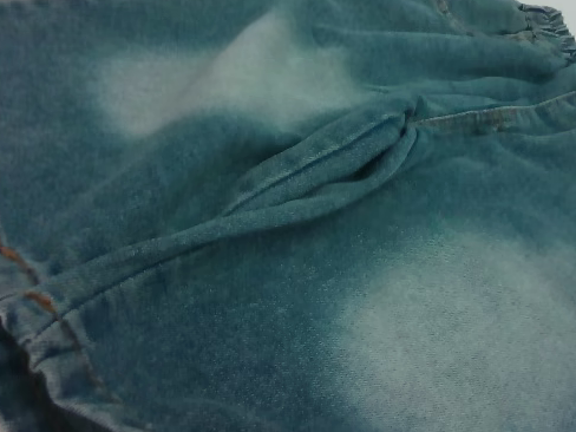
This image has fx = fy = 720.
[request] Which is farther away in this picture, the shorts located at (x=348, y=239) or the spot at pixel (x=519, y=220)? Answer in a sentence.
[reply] Measured from the camera, the farther of the shorts located at (x=348, y=239) and the spot at pixel (x=519, y=220) is the spot at pixel (x=519, y=220).
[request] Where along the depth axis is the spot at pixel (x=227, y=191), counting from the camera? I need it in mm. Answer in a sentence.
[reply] From the lens, the spot at pixel (x=227, y=191) is about 296 mm away.
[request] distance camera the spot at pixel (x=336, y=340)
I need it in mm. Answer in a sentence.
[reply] The spot at pixel (x=336, y=340) appears at a camera distance of 267 mm.
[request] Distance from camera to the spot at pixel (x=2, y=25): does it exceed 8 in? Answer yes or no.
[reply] Yes
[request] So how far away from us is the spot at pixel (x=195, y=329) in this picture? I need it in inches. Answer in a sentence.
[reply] The estimated depth of the spot at pixel (x=195, y=329) from the camera is 9.7 in.
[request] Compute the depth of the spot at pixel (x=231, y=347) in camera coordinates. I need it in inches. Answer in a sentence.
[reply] Measured from the camera, the spot at pixel (x=231, y=347) is 9.8 in away.
